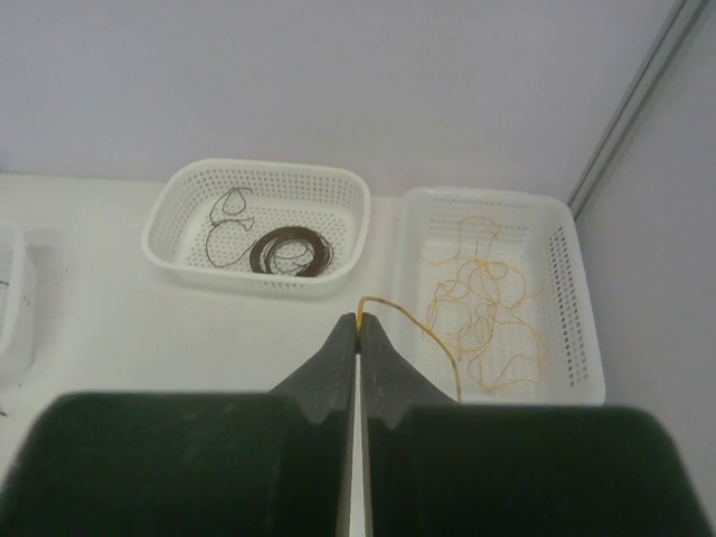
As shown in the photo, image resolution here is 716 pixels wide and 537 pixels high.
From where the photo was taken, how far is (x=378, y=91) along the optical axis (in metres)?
0.656

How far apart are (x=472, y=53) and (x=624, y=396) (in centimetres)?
51.6

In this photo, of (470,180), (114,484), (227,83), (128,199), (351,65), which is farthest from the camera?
(128,199)

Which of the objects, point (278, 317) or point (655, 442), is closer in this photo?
point (655, 442)

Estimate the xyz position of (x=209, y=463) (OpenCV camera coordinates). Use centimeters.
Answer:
(-1.1, 1.3, 3.1)

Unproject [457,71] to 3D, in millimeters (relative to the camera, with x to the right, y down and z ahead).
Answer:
(139, -289, 616)

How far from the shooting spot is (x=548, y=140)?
2.288 ft

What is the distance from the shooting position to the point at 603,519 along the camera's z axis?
0.094ft

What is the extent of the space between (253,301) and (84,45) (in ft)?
1.500

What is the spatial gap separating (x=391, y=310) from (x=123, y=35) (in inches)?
22.19

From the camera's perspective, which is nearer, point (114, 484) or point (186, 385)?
point (114, 484)

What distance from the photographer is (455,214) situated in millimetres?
735

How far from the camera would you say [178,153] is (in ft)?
2.646

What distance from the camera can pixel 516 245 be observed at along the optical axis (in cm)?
75.0

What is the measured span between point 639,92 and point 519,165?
197 mm

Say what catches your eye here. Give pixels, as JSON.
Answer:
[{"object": "yellow cable", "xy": [424, 329]}]

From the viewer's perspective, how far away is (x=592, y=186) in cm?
74.1

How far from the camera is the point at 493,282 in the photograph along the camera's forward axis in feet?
2.350
